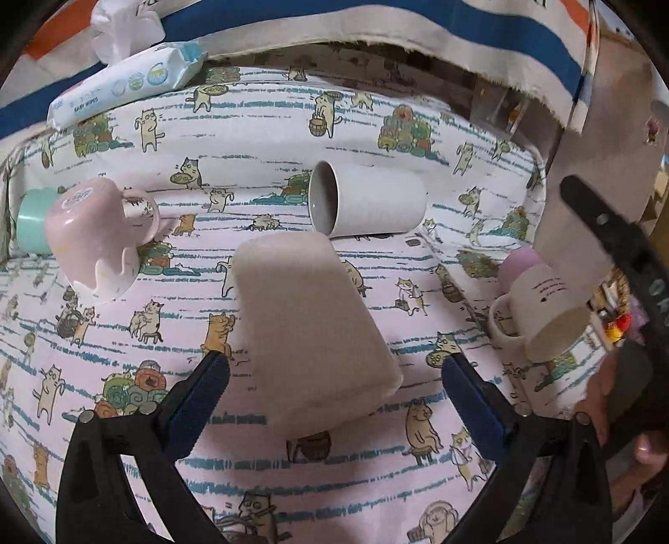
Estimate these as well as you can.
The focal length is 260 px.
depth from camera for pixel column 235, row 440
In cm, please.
~12.2 cm.
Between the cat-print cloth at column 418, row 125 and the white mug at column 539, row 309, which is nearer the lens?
The white mug.
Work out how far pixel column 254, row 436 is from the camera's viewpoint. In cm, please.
~12.6 cm.
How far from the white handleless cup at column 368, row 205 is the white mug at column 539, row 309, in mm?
~187 mm.
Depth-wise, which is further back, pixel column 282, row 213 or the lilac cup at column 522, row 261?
Pixel column 282, row 213.
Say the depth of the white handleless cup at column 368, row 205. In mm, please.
~233 mm.
